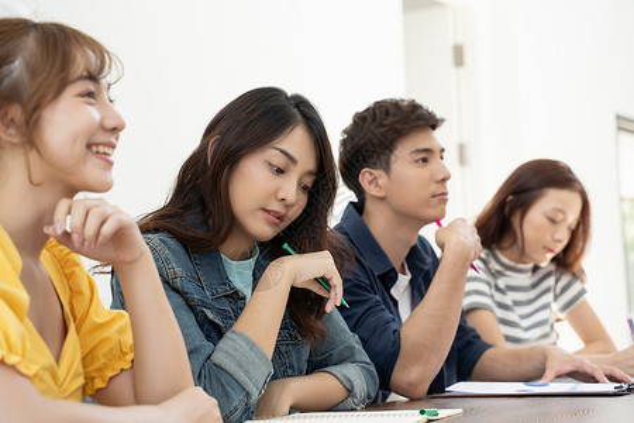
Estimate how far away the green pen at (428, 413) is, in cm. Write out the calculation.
Edges: (419, 412), (439, 412)
Physical size parallel to the image plane: about 3.2 cm
Size in the image = 439 - 419 = 20 px
Focal length: about 810 px
Distance = focal length * physical size / size in the image = 810 * 3.2 / 20 = 129.6 cm
